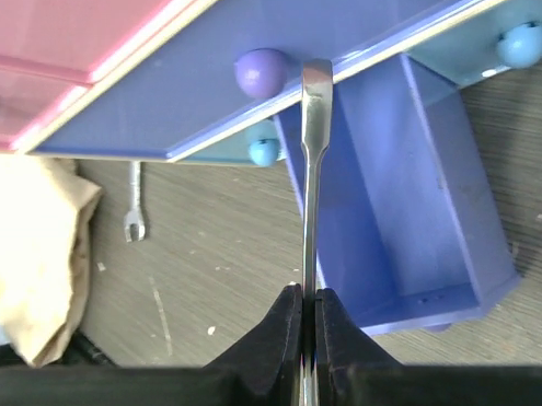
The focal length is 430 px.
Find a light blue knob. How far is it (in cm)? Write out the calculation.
Position in the image: (521, 46)
Edges: (514, 28), (533, 64)
Size in pixels = √((533 − 514)² + (64 − 28)²) = 41 px
Actual size ≈ 1.7 cm
Distance from the camera = focal length × actual size ÷ size in pixels = 430 × 1.7 ÷ 41 = 17.8 cm
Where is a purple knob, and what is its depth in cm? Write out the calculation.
Position in the image: (261, 68)
Edges: (235, 74), (286, 74)
Size in pixels = 286 − 235 = 51 px
Actual size ≈ 1.8 cm
Distance from the camera = focal length × actual size ÷ size in pixels = 430 × 1.8 ÷ 51 = 15.2 cm
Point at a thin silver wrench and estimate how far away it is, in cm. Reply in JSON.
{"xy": [316, 73], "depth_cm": 10.3}
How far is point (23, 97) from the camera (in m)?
0.146
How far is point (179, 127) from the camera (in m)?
0.209
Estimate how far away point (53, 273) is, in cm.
48.4
